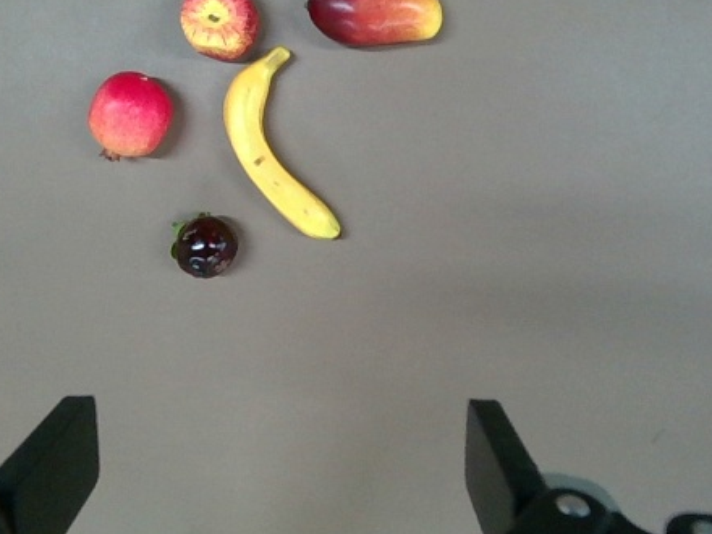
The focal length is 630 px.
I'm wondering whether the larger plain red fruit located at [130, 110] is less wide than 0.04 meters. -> Nope.
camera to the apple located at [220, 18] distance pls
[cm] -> 55.7 centimeters.
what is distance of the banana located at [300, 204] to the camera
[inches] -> 23.5 inches.
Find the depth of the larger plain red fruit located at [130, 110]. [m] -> 0.563 meters.
